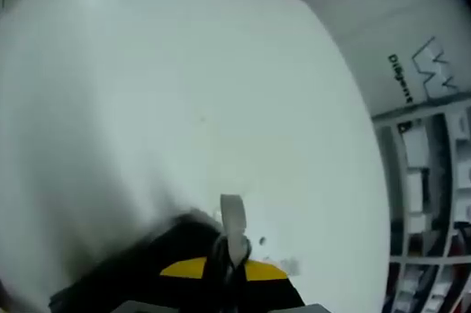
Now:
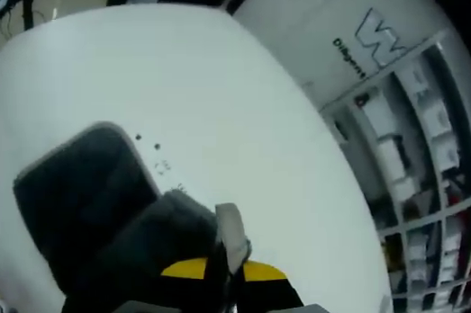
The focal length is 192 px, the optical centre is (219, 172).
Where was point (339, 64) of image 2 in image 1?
[390, 81]
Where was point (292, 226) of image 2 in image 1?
[341, 289]
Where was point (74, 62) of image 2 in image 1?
[121, 51]
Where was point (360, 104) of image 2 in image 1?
[402, 131]
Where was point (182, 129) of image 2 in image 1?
[288, 203]
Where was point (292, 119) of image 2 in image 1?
[367, 169]
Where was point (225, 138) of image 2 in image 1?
[321, 210]
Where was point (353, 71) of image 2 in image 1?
[401, 92]
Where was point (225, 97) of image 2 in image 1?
[327, 148]
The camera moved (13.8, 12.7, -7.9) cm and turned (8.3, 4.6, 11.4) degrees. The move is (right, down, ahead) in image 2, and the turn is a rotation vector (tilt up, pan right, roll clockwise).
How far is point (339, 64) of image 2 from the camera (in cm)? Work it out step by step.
Match in image 1: (390, 81)
Lens distortion: too large to triangulate
Depth by eye ≈ 158.3 cm
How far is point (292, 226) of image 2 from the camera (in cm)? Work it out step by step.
Match in image 1: (341, 289)
Lens distortion: too large to triangulate
Depth by eye ≈ 35.1 cm
